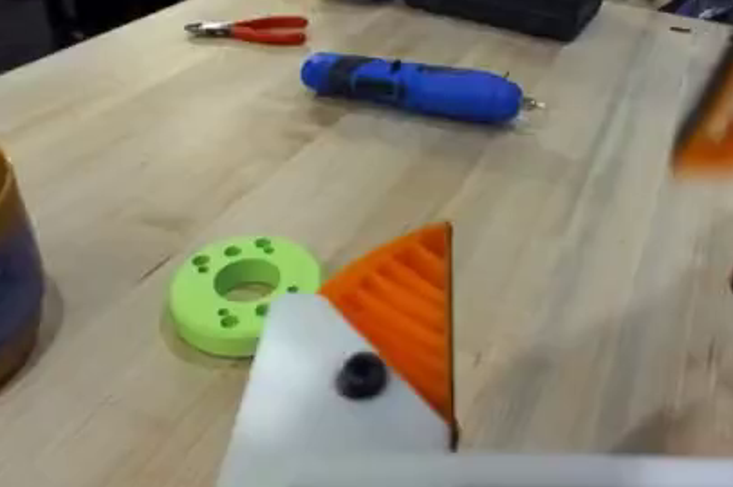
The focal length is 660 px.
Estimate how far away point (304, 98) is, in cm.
62.5
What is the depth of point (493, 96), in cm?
57.6
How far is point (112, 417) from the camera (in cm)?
32.7
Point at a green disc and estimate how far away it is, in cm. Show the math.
Location: (246, 269)
Edges: (185, 340), (287, 241)
Apparent size = sqrt((287 - 185)**2 + (340 - 241)**2) = 142 px
Real size ~ 8.7 cm
Distance = focal length * real size / apparent size = 660 * 8.7 / 142 = 40.4 cm
